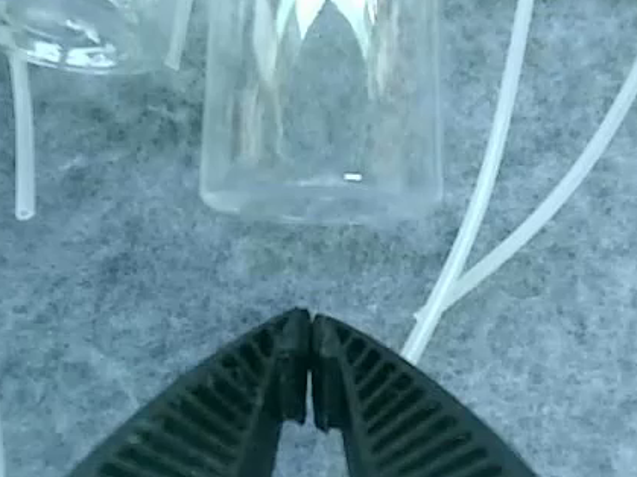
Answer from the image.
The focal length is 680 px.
the dip tube at column 469, row 228 camera distance: 13.6 centimetres
3D distance between the spot at pixel column 175, row 55 and the dip tube at column 469, row 228: 7.1 centimetres
the spot at pixel column 274, row 248 depth (from camera): 13.9 centimetres
the spot at pixel column 119, row 395 camera distance: 13.8 centimetres
estimated depth of the spot at pixel column 175, row 55: 14.4 centimetres
the spot at pixel column 5, row 334 depth (from camera): 14.1 centimetres
line length the spot at pixel column 274, row 248 to the spot at pixel column 119, row 395: 4.1 centimetres
